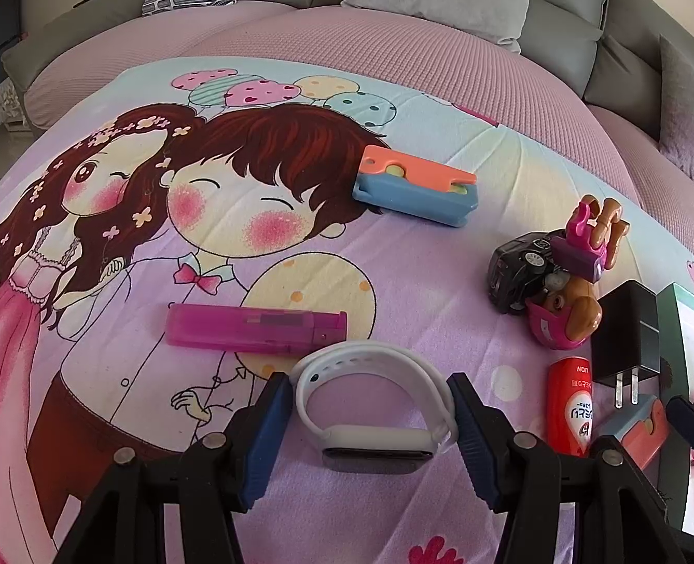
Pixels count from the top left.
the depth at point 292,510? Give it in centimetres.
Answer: approximately 9.4 cm
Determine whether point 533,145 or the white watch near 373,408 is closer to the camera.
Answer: the white watch near 373,408
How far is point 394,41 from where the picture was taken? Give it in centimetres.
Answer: approximately 36.5 cm
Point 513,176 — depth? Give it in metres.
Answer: approximately 0.207 m
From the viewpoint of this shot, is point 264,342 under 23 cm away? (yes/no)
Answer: yes
